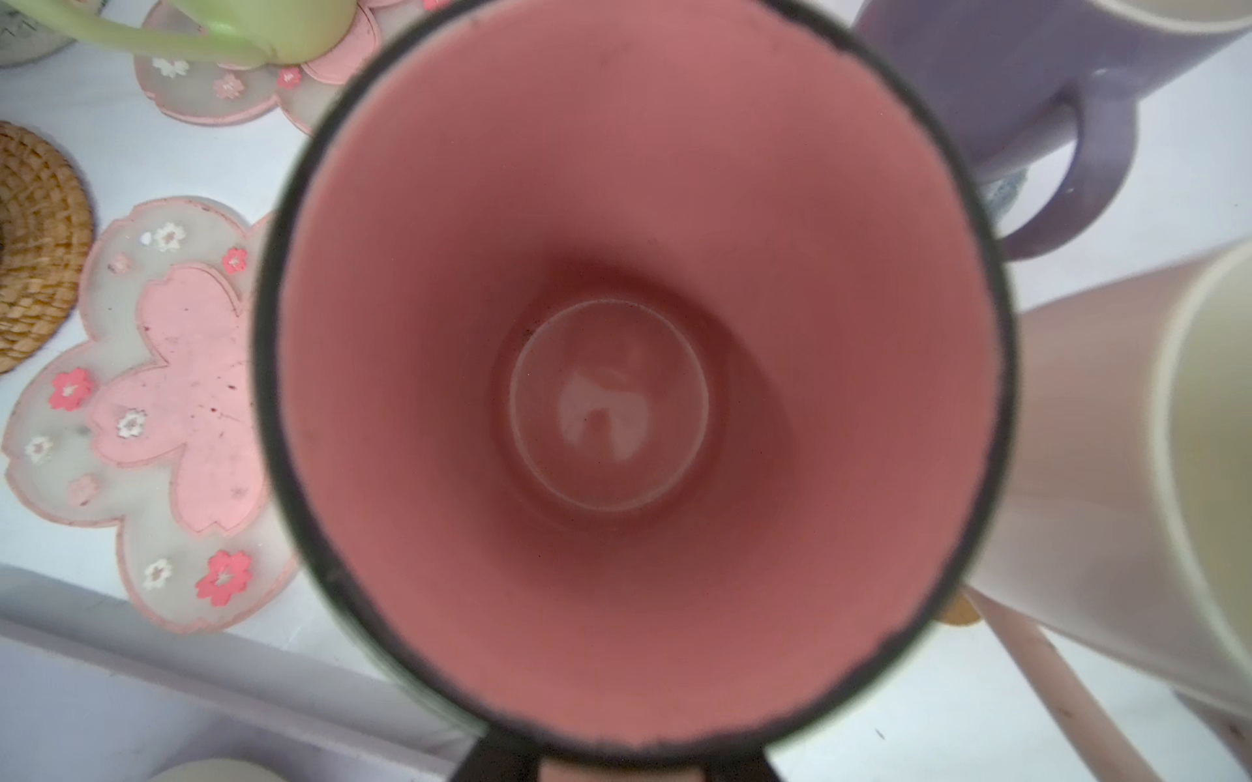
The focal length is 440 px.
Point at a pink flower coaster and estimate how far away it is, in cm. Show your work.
Position in the image: (132, 449)
Endpoints: (125, 218), (160, 625)
Span in the image = √((160 - 125)² + (625 - 218)²) = 409 px
Real span ≈ 14.8 cm
Depth = focal length · real span / span in the image = 440 · 14.8 / 409 = 15.9 cm
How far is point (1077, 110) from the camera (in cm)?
11.3
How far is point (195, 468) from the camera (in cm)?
16.3
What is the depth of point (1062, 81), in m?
0.111
